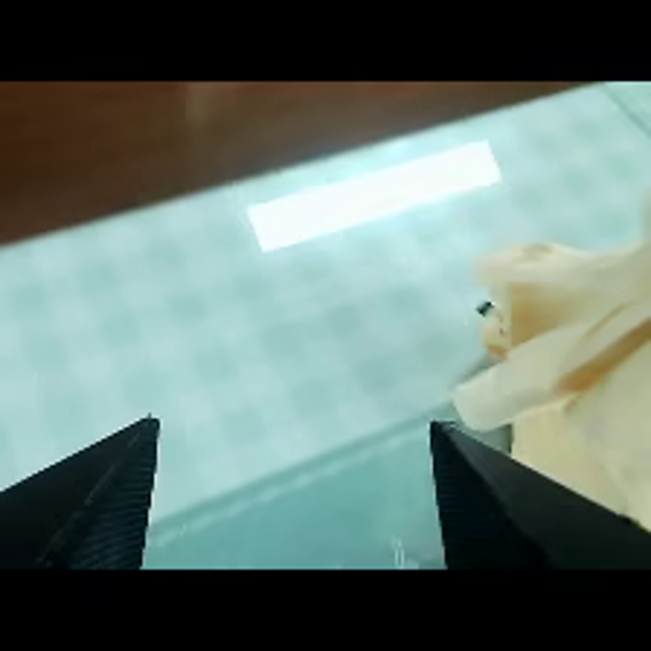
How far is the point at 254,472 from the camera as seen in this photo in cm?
67.6

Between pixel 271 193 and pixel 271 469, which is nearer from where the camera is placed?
pixel 271 469

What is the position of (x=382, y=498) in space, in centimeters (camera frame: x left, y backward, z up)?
(-7.6, -67.5, -15.7)

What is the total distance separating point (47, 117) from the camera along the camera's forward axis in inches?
35.23

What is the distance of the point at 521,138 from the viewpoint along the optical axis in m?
0.95

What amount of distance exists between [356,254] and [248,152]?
204 millimetres

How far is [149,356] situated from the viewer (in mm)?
729

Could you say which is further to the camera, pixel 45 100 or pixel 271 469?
pixel 45 100

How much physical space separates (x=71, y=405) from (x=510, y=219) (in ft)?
1.85

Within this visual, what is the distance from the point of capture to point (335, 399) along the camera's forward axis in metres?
0.72

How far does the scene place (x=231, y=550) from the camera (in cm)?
63.6

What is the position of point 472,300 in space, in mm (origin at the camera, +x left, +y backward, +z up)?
(-195, -806, 41)

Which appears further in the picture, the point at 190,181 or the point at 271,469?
the point at 190,181

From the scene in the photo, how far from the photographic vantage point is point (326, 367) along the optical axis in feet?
2.44

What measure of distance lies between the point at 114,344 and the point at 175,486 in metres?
0.17

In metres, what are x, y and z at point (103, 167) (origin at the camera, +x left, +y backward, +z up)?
(0.247, -0.861, 0.209)

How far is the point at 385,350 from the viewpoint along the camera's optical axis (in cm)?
76.1

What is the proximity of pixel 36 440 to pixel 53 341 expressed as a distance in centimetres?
11.0

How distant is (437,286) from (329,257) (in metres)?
0.13

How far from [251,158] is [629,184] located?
499 millimetres

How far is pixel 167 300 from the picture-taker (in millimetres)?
766
